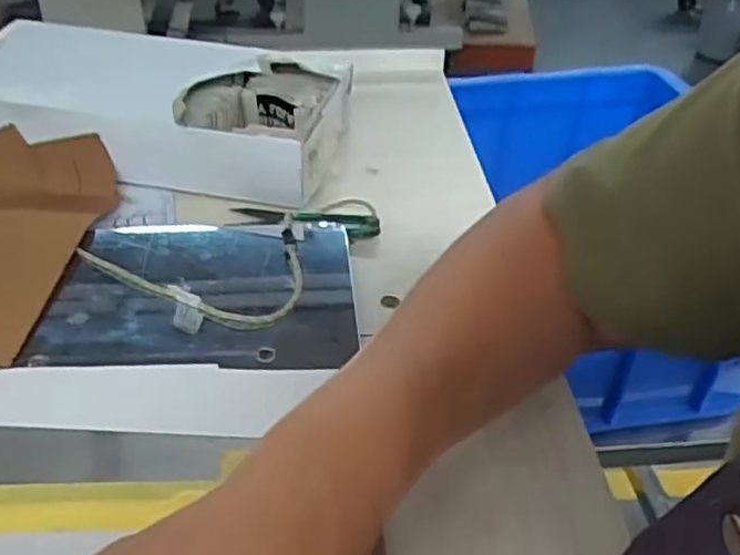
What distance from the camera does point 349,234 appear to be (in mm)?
505

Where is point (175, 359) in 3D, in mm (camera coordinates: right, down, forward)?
(-103, 43, 391)

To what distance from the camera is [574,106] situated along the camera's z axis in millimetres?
861

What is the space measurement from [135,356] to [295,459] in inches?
6.86

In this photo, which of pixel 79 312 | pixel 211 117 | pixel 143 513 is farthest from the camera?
pixel 211 117

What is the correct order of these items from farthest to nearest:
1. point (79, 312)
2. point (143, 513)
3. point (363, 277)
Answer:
point (363, 277) > point (79, 312) > point (143, 513)

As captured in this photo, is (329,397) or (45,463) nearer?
(329,397)

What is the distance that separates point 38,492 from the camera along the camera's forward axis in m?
0.323

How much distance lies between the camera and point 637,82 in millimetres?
866

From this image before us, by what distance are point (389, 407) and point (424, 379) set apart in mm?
23

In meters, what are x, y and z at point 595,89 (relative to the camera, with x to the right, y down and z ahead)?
(0.250, -0.209, 0.862)

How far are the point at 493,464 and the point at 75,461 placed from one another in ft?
0.657

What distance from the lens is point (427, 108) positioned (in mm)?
682

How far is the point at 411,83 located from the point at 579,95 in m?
0.245

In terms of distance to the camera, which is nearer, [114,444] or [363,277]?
[114,444]

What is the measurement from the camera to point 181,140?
1.708ft

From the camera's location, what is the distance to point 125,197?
54.6 centimetres

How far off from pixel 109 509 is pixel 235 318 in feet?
0.427

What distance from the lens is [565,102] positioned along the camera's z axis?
0.857 meters

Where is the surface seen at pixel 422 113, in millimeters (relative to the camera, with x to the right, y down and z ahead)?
(46, -144, 672)

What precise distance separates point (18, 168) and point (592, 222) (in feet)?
1.383

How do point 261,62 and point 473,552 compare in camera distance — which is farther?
point 261,62

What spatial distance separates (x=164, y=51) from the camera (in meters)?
0.651
